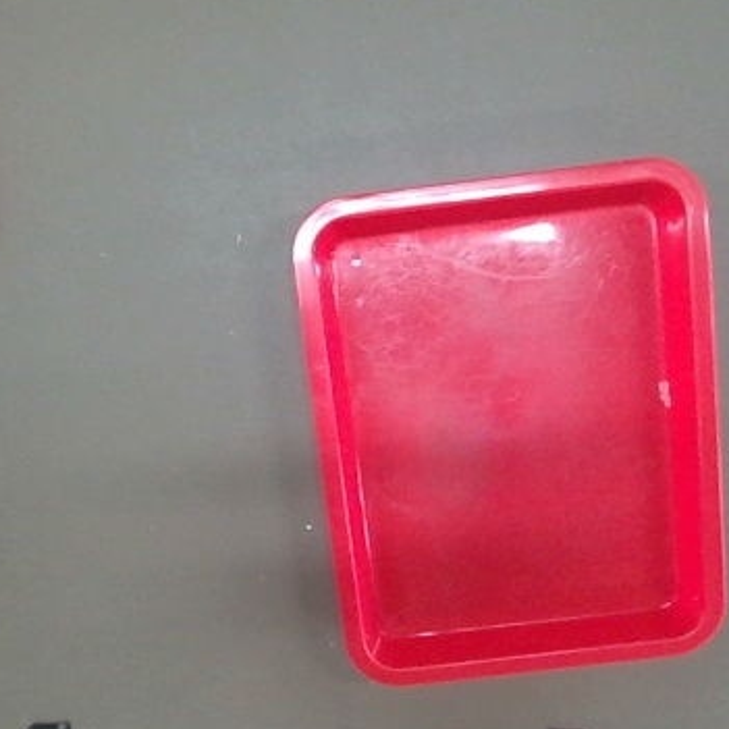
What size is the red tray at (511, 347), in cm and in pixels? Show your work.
Actual size ~ 32.9 cm
Opposite edges: (493, 181), (557, 667)
Size in pixels = sqrt((557 - 493)**2 + (667 - 181)**2) = 490 px
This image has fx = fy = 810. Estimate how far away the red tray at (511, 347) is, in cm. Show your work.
Distance from the camera = focal length * actual size / size in pixels = 810 * 32.9 / 490 = 54.4 cm
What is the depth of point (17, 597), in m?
0.588
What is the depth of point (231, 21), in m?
0.514
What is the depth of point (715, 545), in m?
0.542
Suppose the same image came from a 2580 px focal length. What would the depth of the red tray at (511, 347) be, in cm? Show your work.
Distance from the camera = focal length * actual size / size in pixels = 2580 * 32.9 / 490 = 173.2 cm
